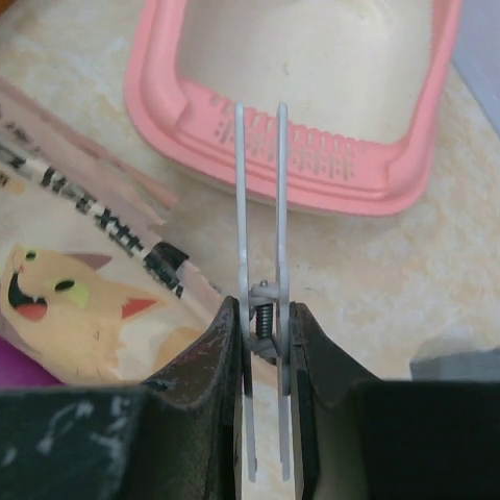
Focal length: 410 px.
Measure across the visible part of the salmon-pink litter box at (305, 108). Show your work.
Actual size ~ 26.4 cm
Endpoints: (128, 108), (438, 108)
Size in pixels = 438 - 128 = 310 px
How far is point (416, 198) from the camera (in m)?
0.37
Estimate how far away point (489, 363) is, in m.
0.38
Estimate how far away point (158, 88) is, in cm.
30.6
